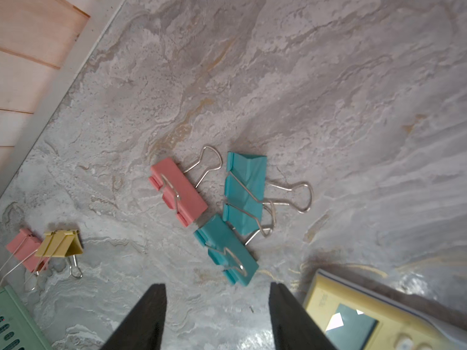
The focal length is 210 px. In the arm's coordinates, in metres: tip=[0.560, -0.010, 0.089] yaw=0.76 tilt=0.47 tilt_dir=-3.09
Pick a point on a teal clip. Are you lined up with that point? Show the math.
Teal clip: at (228, 252)
Spot straight below the gripper: (252, 234)
Offset right in the picture ≈ -0.017 m
Offset up in the picture ≈ -0.013 m
Picture right, in the arm's axes = (cos(yaw), sin(yaw)) = (cos(0.76), sin(0.76)) = (0.725, 0.689)
Picture up, in the arm's axes = (-sin(yaw), cos(yaw)) = (-0.689, 0.725)
Move = offset right · picture right + offset up · picture up = -0.017 · (0.725, 0.689) + (-0.013) · (-0.689, 0.725) = (-0.003, -0.021) m
Goal = tip + move = (0.560, -0.010) + (-0.003, -0.021) = (0.557, -0.031) m
Distance to move = √((-0.003)² + (-0.021)²) = 0.021 m
Lined up (within 0.02 m)? 0.021 ≥ 0.02, so no
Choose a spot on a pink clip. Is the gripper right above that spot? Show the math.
Pink clip: at (25, 243)
Spot straight below the gripper: (252, 234)
Offset right in the picture ≈ -0.278 m
Offset up in the picture ≈ -0.054 m
Picture right, in the arm's axes = (cos(yaw), sin(yaw)) = (cos(0.76), sin(0.76)) = (0.725, 0.689)
Picture up, in the arm's axes = (-sin(yaw), cos(yaw)) = (-0.689, 0.725)
Move = offset right · picture right + offset up · picture up = -0.278 · (0.725, 0.689) + (-0.054) · (-0.689, 0.725) = (-0.164, -0.231) m
Goal = tip + move = (0.560, -0.010) + (-0.164, -0.231) = (0.396, -0.241) m
Distance to move = √((-0.164)² + (-0.231)²) = 0.283 m
Lined up (within 0.02 m)? 0.283 ≥ 0.02, so no
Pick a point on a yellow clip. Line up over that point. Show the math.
Yellow clip: at (60, 244)
Spot straight below the gripper: (252, 234)
Offset right in the picture ≈ -0.206 m
Offset up in the picture ≈ -0.041 m
Picture right, in the arm's axes = (cos(yaw), sin(yaw)) = (cos(0.76), sin(0.76)) = (0.725, 0.689)
Picture up, in the arm's axes = (-sin(yaw), cos(yaw)) = (-0.689, 0.725)
Move = offset right · picture right + offset up · picture up = -0.206 · (0.725, 0.689) + (-0.041) · (-0.689, 0.725) = (-0.121, -0.172) m
Goal = tip + move = (0.560, -0.010) + (-0.121, -0.172) = (0.439, -0.182) m
Distance to move = √((-0.121)² + (-0.172)²) = 0.210 m
Lined up before moving (within 0.02 m)? 0.210 ≥ 0.02, so no
